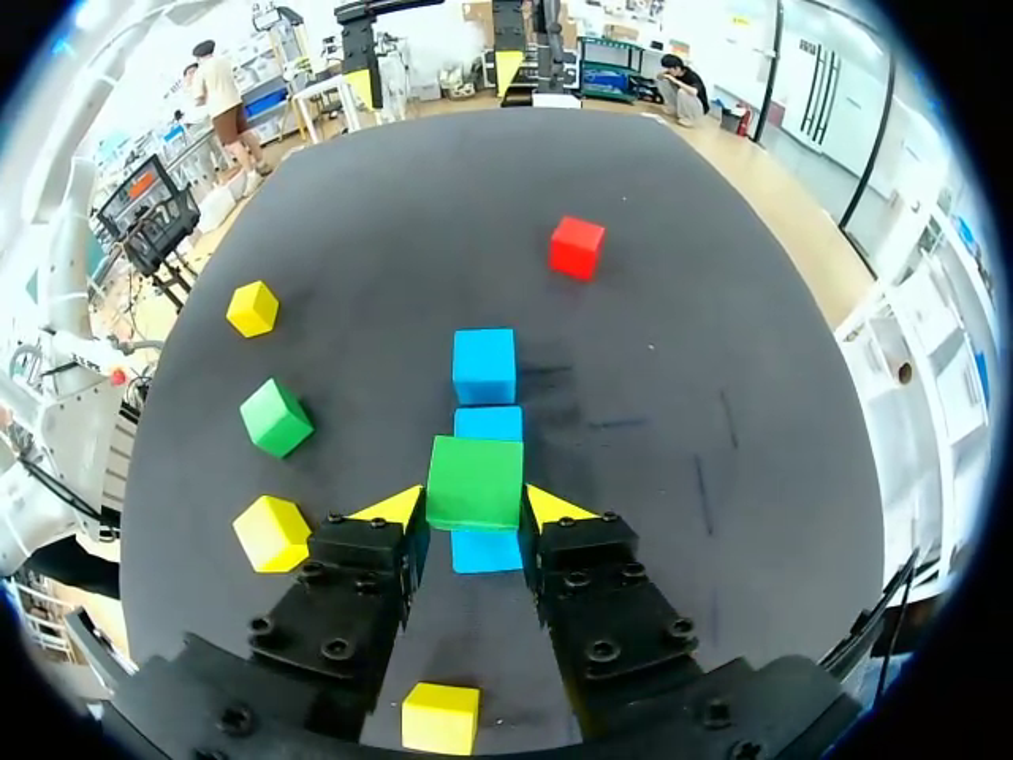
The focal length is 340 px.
So how far away from us is the green cube in this picture?
[a] 21.5 cm
[b] 47.0 cm
[c] 9.9 cm

c

will need to grip the green cube, how wide is it
[a] 3.0 cm
[b] 1.6 cm

a

